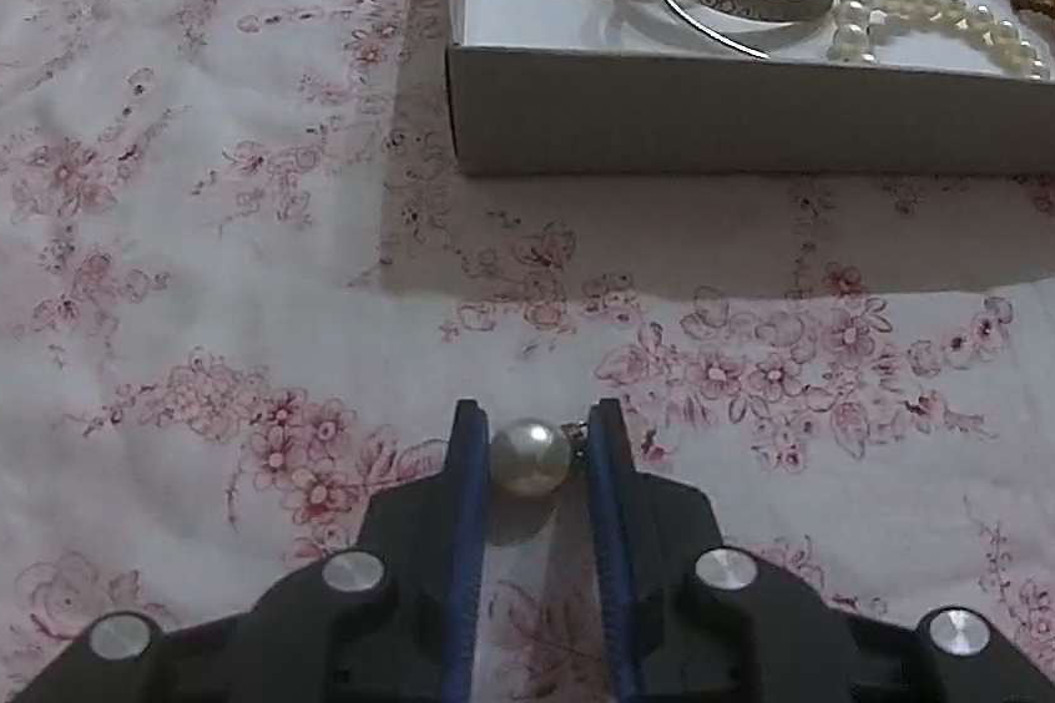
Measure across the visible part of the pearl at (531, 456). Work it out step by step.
Real size ≈ 1.3 cm
Edge pixels: (531, 419), (531, 497)
Size in the image = 497 - 419 = 78 px
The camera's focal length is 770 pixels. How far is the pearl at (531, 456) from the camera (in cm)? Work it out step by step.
Depth = focal length × real size / size in the image = 770 × 1.3 / 78 = 12.8 cm
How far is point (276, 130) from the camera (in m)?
0.177
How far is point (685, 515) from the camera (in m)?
0.091
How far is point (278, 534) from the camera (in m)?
0.116
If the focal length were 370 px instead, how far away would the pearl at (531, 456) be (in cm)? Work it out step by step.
Depth = focal length × real size / size in the image = 370 × 1.3 / 78 = 6.2 cm
